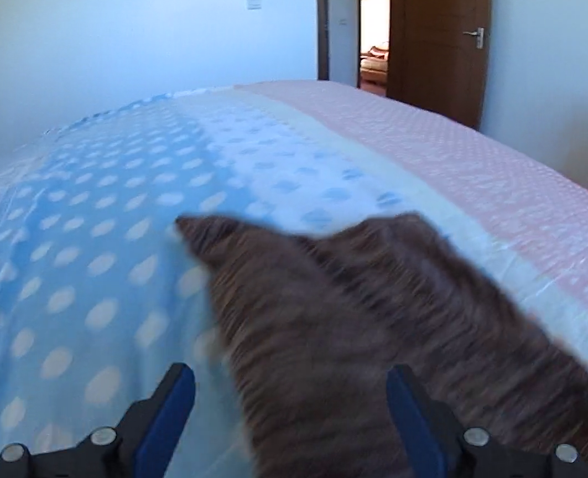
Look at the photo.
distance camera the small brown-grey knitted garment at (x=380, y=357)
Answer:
17.5cm
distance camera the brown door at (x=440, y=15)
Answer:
188.1cm
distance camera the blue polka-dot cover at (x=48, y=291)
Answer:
26.4cm
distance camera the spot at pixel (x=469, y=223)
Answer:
34.4cm
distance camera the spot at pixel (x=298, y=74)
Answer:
212.4cm
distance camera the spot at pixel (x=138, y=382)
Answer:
18.9cm
